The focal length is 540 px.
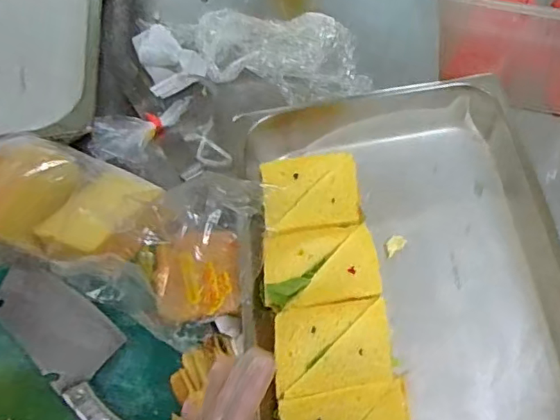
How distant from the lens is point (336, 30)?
28.99 inches

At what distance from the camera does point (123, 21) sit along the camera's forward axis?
0.899m

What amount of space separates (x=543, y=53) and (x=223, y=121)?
1.392ft

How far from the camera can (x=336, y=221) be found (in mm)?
561

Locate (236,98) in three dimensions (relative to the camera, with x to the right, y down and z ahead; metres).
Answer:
(-0.054, -0.156, 0.775)

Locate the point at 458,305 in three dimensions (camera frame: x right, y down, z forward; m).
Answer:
(0.193, 0.103, 0.556)

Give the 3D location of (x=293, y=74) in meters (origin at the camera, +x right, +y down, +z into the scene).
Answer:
(0.023, -0.182, 0.728)

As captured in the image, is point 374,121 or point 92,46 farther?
point 92,46

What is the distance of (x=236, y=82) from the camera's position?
78.6cm

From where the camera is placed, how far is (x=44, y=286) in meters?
0.633

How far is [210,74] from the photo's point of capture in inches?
29.65

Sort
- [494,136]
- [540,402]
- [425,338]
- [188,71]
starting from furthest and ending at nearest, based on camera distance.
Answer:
1. [188,71]
2. [494,136]
3. [425,338]
4. [540,402]

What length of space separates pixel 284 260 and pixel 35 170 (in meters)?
0.268

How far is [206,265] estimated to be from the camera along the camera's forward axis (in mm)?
575

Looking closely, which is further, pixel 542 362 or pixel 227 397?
pixel 542 362

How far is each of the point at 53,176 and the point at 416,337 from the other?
1.358ft

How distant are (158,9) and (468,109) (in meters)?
0.525

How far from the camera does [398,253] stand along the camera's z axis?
594 millimetres

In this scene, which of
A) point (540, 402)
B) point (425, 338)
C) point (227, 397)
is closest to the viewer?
point (227, 397)

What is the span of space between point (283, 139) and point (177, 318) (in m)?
0.245

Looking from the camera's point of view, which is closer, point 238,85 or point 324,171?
point 324,171

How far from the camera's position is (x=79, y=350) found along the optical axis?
1.921 feet

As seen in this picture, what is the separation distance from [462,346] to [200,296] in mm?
270
